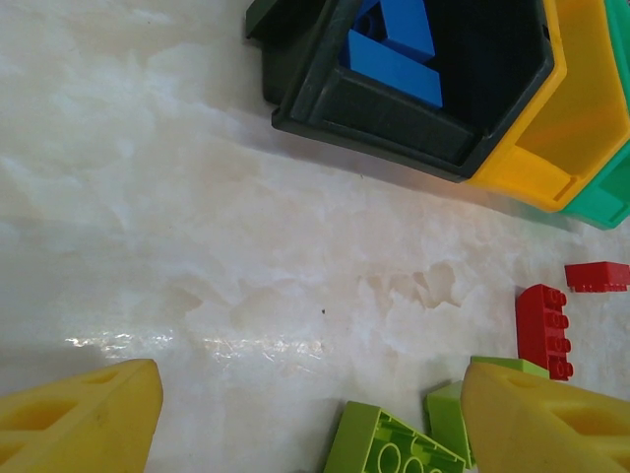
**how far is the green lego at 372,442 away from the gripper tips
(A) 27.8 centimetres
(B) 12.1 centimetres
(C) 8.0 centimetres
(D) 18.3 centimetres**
C

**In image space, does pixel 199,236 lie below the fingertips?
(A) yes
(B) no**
B

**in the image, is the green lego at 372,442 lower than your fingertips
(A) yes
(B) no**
A

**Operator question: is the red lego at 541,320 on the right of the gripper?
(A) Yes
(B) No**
A

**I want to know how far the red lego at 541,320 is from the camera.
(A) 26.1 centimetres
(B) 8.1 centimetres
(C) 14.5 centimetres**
A

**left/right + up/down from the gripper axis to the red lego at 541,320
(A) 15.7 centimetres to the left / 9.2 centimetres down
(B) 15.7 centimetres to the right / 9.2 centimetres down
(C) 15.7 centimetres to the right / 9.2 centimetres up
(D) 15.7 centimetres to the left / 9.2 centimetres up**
B

